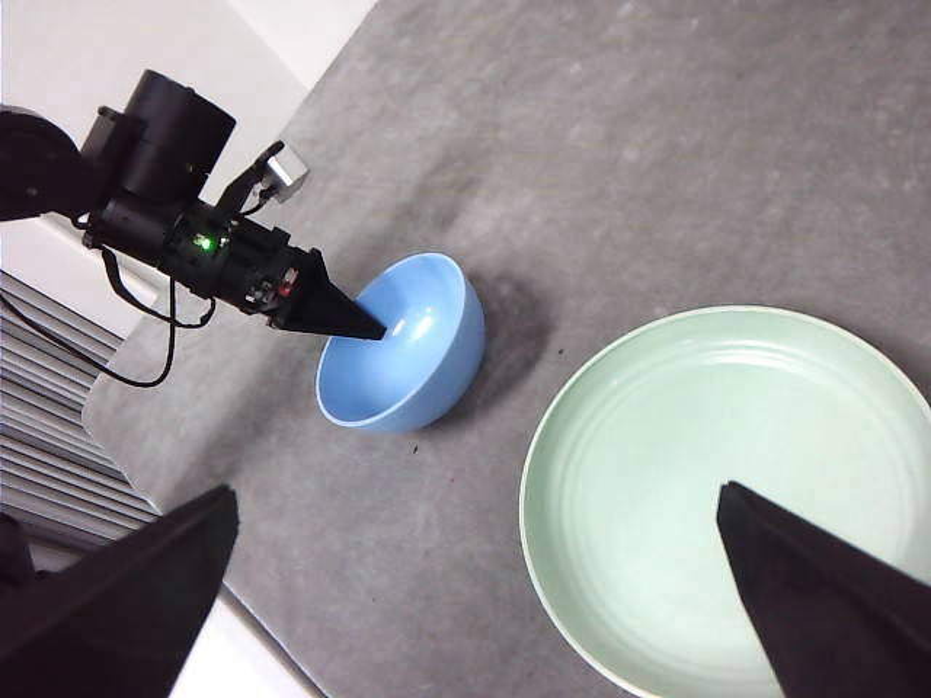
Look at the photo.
(1) If the gripper moves 0.1 m forward, will its fingertips undershoot the bowl seen at column 399, row 381? Return JSON.
Solution: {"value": true}
(2) what move in the camera's directions, left/right, up/down and forward/back, gets the bowl seen at column 399, row 381 to where the green plate seen at column 767, row 399 is? Measure in metres. Count right and down and forward as positive. Return JSON.
Solution: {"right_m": 0.208, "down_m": 0.002, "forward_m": -0.137}
